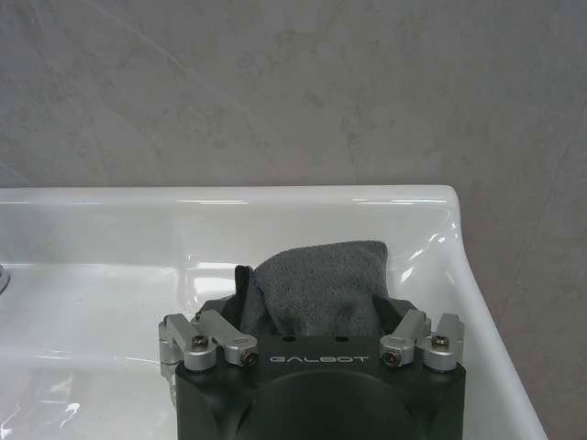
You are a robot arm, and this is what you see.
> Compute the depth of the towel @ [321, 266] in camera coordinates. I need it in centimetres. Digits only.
22.8
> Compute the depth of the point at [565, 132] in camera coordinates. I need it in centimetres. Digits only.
25.4
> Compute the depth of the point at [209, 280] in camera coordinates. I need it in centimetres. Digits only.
29.3
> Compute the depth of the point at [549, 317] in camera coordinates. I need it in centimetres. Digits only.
36.3
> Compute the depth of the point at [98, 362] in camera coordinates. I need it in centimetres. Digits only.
25.5
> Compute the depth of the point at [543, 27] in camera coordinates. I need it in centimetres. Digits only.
21.9
